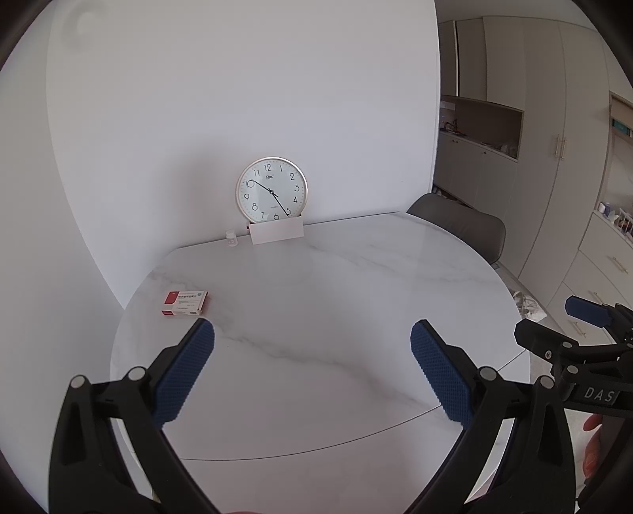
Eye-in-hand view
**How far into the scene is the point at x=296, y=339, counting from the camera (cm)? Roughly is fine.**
54

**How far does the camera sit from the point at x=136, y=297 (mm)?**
655

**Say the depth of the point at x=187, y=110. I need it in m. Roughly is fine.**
0.61

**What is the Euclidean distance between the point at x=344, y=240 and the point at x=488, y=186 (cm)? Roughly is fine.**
181

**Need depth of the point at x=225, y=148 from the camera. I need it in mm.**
729

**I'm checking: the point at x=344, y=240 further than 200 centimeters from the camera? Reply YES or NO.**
NO.

